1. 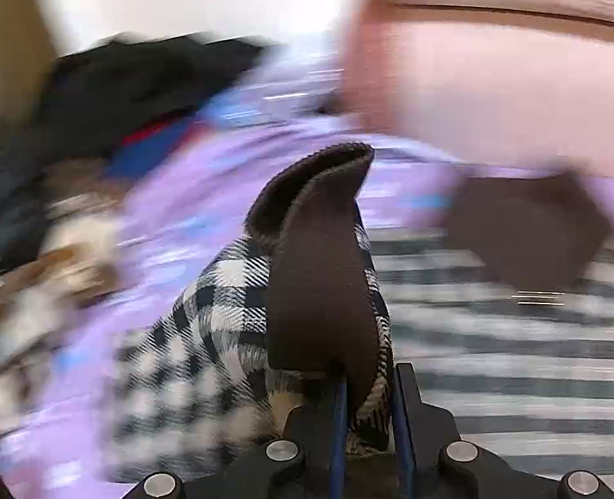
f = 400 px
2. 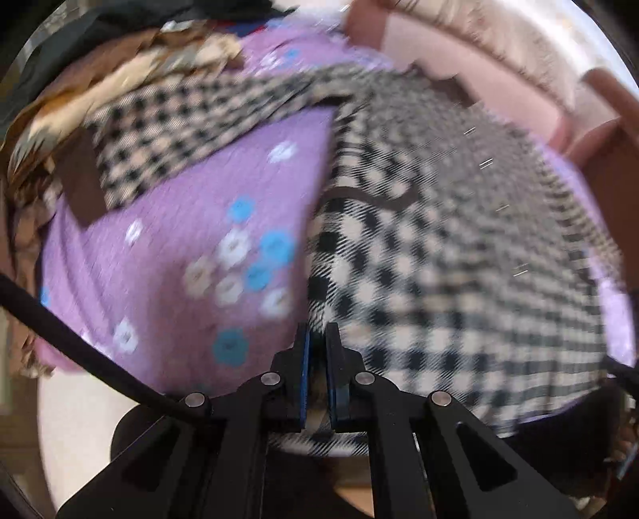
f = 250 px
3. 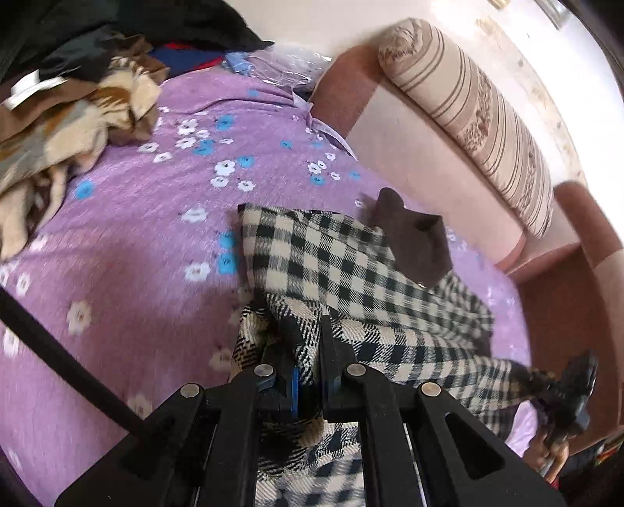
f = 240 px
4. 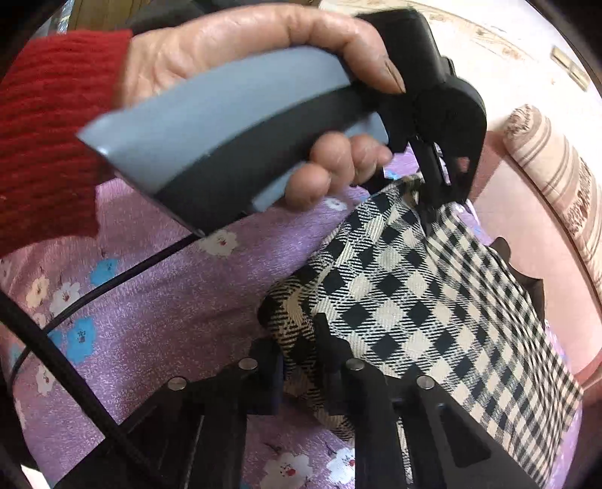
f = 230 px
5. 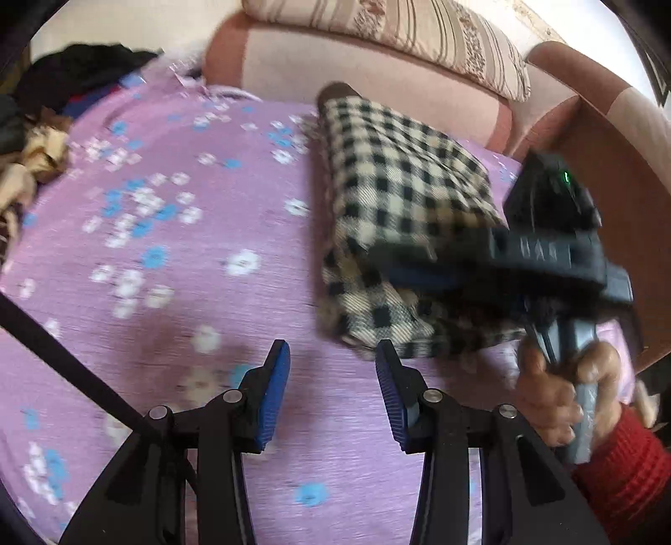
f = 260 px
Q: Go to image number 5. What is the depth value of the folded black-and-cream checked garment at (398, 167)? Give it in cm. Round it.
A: 22 centimetres
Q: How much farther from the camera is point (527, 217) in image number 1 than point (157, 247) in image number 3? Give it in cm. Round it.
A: 12 centimetres
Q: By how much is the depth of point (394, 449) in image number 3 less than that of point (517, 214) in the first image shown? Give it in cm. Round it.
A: 25 centimetres
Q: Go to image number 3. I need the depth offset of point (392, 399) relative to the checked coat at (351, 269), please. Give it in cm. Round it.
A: -16 centimetres
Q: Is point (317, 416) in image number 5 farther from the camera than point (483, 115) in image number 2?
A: No
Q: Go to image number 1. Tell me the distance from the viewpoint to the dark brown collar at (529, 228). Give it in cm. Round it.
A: 29 centimetres
